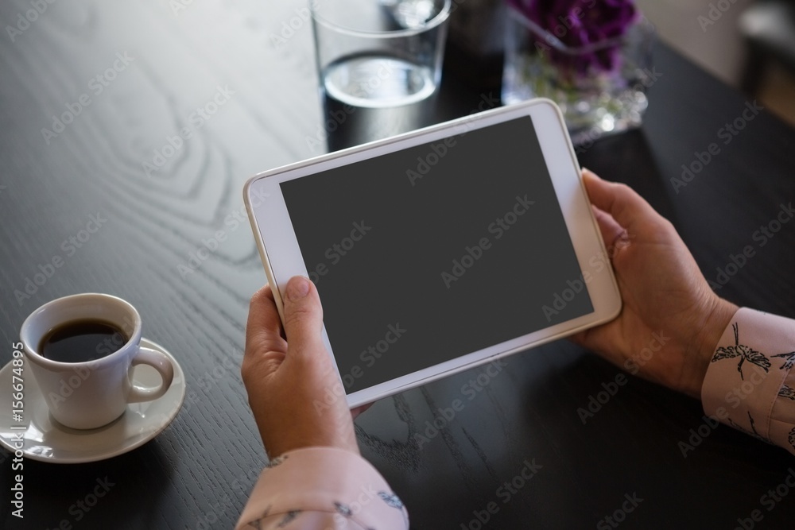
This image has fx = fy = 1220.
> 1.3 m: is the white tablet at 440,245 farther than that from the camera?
Nope
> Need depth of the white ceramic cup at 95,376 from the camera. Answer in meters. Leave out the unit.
0.667
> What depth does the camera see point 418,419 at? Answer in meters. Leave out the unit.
0.731
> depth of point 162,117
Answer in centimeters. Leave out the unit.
92.1
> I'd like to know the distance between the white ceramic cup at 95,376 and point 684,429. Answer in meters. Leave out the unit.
0.347
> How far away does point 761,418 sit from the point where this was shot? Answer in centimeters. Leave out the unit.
72.4
